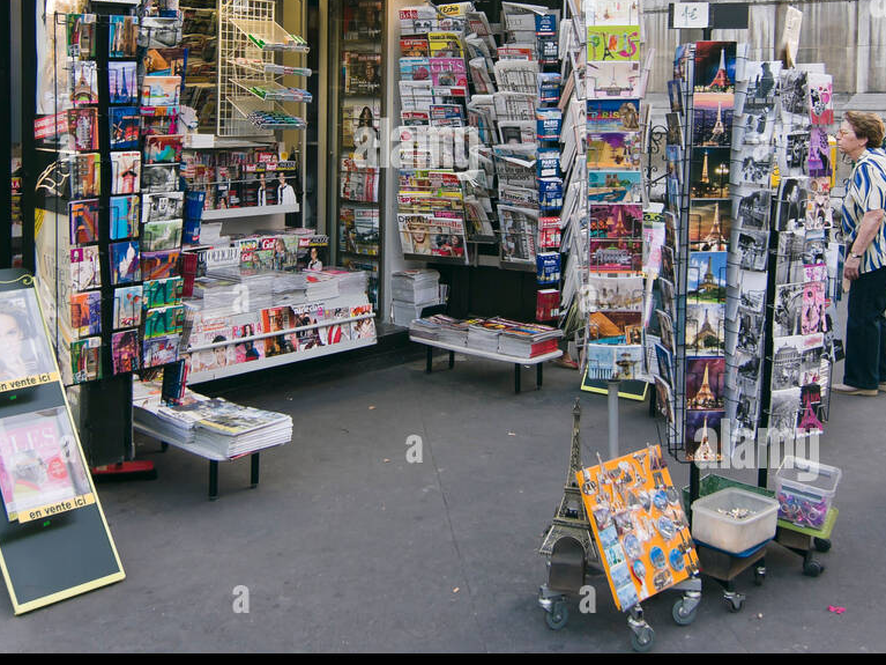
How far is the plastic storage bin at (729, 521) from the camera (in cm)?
451.6
